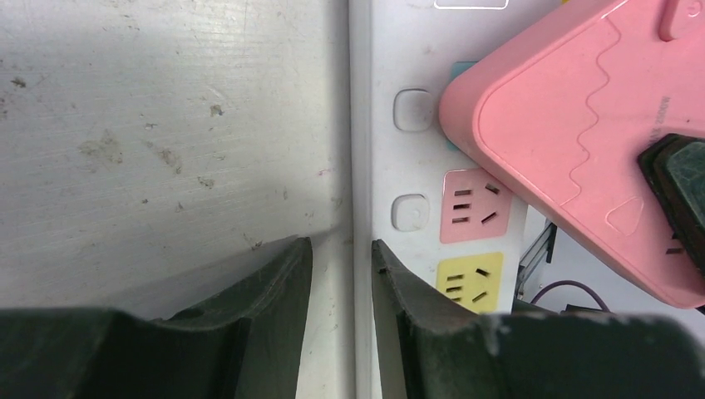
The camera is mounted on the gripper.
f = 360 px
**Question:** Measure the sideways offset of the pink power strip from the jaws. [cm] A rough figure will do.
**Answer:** Measured sideways from the fingers, the position of the pink power strip is 8 centimeters to the right.

